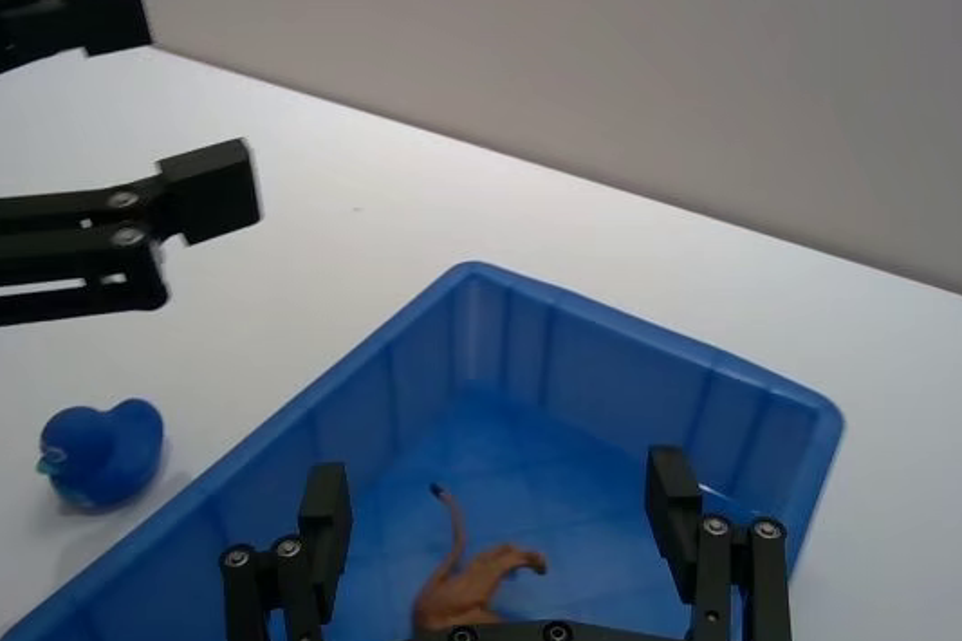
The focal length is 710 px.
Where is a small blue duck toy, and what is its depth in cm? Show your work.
Pixel: (103, 457)
Endpoints: (101, 410), (101, 511)
Size in pixels = 511 − 410 = 101 px
Real size ≈ 4.4 cm
Depth = focal length × real size ÷ size in pixels = 710 × 4.4 ÷ 101 = 30.9 cm
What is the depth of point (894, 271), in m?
0.474
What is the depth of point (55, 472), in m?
0.289
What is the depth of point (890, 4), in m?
0.400
